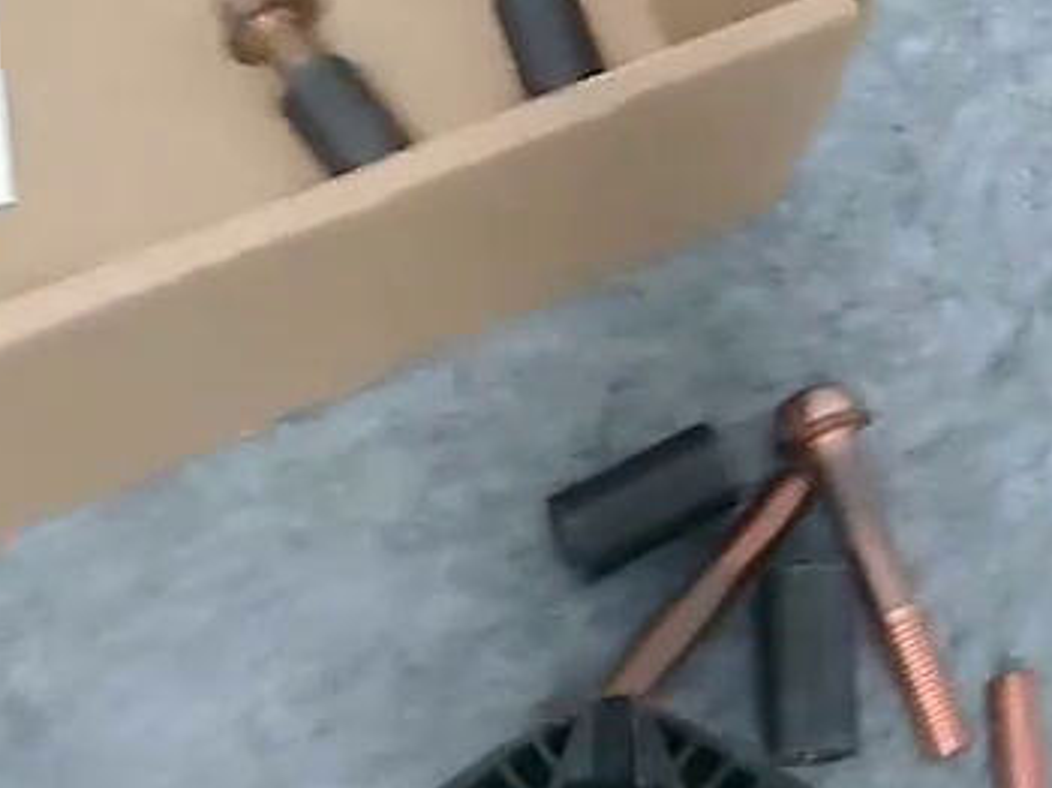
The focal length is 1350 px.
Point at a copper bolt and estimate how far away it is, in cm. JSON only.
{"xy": [819, 425], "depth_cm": 26.2}
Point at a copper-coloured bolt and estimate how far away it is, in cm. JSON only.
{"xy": [1017, 744], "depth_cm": 25.8}
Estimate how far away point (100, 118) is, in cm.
27.1
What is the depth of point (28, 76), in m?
0.27
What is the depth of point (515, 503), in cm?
26.4
